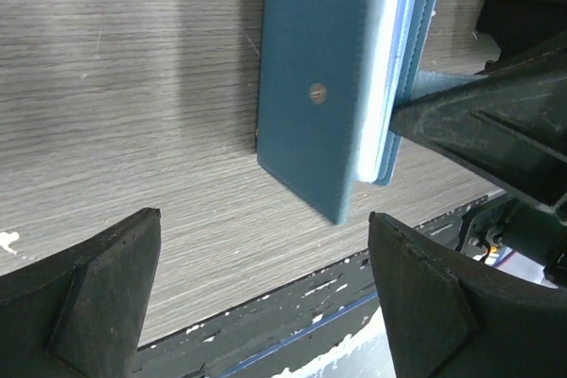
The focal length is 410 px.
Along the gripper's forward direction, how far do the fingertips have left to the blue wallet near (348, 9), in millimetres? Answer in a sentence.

The gripper's remaining advance to be level with the blue wallet near (348, 9) is 60 millimetres.

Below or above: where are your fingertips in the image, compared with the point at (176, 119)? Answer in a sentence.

The fingertips appear below the point at (176, 119) in the image.

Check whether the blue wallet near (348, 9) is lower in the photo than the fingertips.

No.

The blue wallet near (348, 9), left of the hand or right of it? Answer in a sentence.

With the gripper as reference, the blue wallet near (348, 9) sits to the right.

